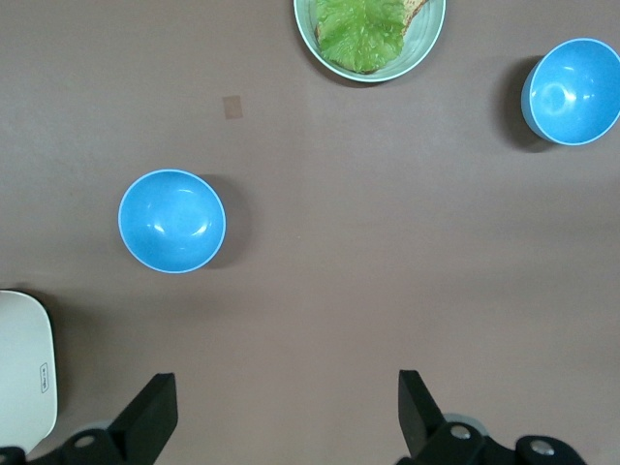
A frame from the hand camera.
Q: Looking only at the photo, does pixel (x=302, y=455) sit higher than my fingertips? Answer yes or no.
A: no
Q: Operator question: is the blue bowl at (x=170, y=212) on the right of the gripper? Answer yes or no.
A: no
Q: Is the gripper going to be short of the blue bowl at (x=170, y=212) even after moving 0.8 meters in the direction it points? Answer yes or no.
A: no
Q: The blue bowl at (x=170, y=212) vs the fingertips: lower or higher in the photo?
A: higher
